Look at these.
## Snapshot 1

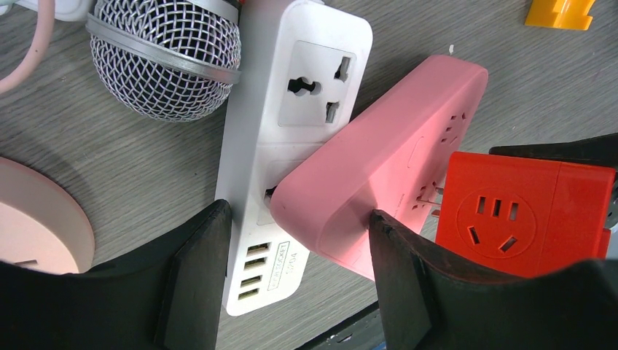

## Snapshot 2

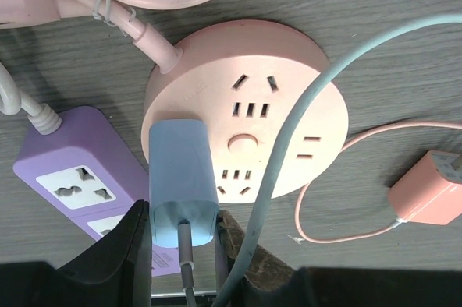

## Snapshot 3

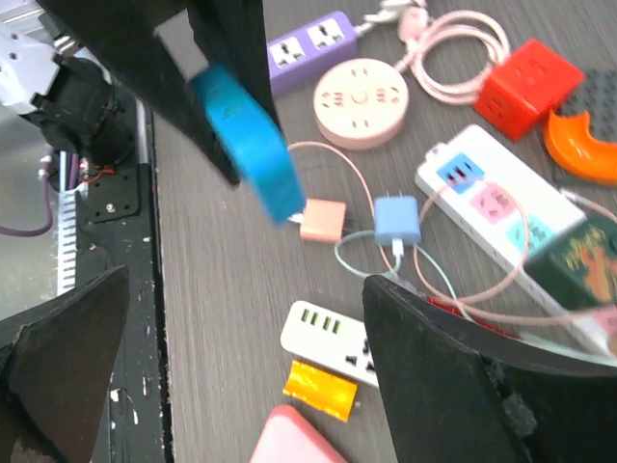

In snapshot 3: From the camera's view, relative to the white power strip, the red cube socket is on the right.
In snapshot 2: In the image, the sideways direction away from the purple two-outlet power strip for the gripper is right.
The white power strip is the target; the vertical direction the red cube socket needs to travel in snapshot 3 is down.
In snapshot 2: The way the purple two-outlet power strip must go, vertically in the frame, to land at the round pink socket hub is up.
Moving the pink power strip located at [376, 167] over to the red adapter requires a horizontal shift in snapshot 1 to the right.
